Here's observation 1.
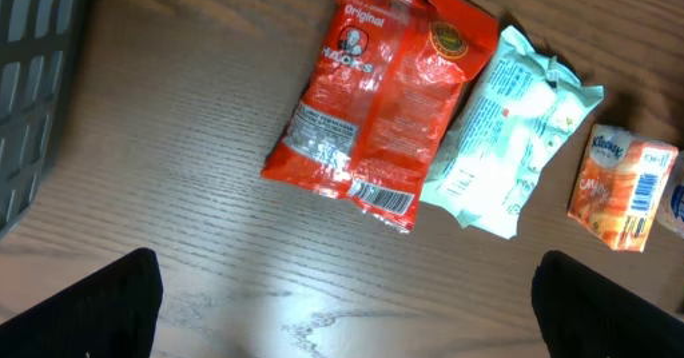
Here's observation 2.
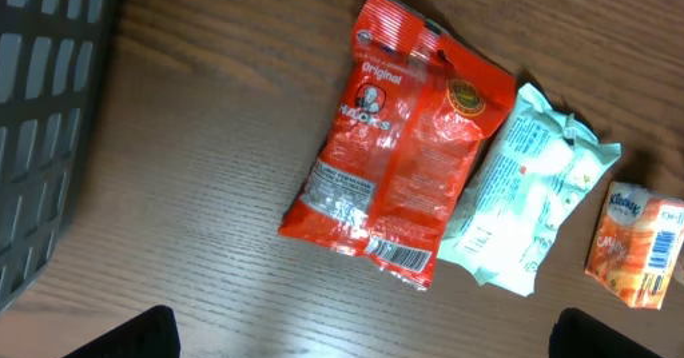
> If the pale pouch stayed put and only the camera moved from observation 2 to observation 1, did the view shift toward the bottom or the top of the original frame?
the bottom
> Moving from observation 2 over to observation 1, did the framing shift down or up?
down
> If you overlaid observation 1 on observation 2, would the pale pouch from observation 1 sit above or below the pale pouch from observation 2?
above
